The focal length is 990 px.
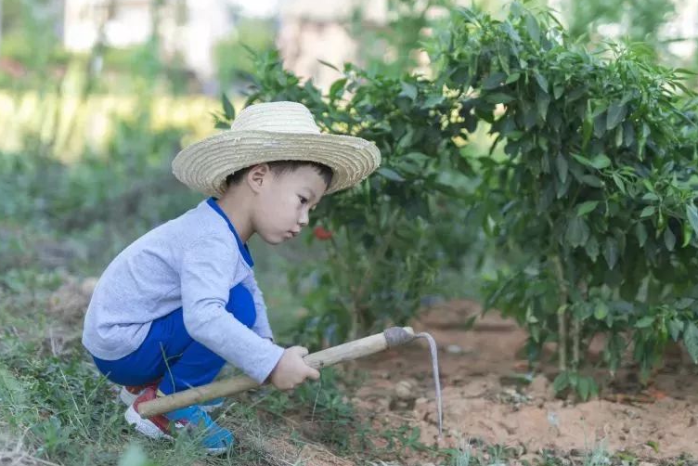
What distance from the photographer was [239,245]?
2977 mm

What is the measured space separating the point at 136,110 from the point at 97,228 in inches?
101

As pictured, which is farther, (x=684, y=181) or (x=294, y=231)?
(x=684, y=181)

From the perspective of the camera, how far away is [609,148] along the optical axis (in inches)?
141

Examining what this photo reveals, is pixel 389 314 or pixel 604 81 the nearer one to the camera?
pixel 604 81

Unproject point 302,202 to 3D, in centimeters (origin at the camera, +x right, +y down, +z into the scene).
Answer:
(-14, -9, 302)

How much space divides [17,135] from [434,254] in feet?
15.9

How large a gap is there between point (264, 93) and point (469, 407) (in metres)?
1.45

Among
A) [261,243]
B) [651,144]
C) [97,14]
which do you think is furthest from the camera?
[97,14]

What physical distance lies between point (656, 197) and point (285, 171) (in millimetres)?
1277

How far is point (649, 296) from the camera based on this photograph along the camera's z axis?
13.0ft

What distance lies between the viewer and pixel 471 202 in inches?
159

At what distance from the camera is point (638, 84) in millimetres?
3340

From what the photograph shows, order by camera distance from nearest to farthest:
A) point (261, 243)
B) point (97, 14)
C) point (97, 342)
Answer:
1. point (97, 342)
2. point (261, 243)
3. point (97, 14)

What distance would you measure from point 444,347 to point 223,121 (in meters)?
1.65

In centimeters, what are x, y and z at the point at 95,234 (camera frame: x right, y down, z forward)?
(-161, 1, 618)

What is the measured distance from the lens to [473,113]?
386 centimetres

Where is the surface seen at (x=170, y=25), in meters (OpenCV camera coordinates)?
(-1.78, -2.06, 9.72)

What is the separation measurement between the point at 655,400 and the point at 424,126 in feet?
4.55

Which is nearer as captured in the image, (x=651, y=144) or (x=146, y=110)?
(x=651, y=144)

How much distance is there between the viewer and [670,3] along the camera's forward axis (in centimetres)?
679

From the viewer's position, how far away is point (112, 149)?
796cm

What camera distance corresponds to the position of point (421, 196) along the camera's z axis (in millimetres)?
3922
